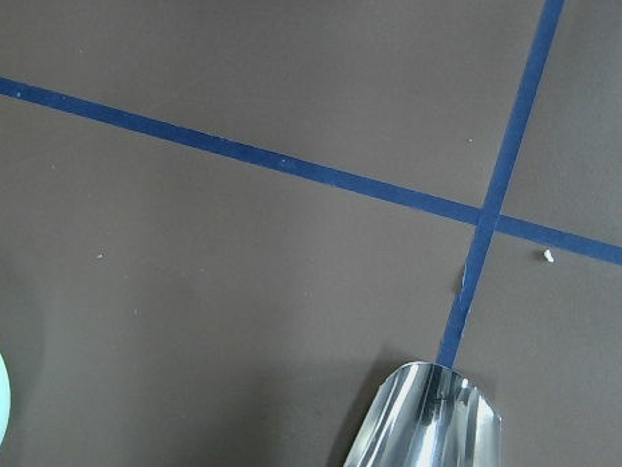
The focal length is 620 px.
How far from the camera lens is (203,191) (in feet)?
1.20

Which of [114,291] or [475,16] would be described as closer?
[475,16]

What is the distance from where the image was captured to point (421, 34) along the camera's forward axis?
351 mm

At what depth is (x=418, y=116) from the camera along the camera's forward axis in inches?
14.00

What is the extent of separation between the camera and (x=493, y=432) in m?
0.36

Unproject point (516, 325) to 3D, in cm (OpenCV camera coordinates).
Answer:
(11.8, 5.3, 36.3)

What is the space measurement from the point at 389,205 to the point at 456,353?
94 mm

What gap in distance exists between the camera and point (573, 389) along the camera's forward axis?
0.36 m

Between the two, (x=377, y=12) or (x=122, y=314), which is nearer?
(x=377, y=12)

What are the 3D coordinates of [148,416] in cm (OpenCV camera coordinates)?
(-9.9, 11.1, 37.9)

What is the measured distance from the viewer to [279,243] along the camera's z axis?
36.6 cm

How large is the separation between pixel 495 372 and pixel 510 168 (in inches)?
4.66

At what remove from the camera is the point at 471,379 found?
36.7 centimetres

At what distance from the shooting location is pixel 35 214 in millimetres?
371

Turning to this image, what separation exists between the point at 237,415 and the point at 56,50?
9.59 inches

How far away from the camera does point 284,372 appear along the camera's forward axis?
37.2cm

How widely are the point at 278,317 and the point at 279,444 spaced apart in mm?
77

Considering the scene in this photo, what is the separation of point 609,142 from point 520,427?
0.561 feet

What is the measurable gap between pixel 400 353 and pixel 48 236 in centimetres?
22.2

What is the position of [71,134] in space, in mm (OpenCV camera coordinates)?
(-143, -59, 366)
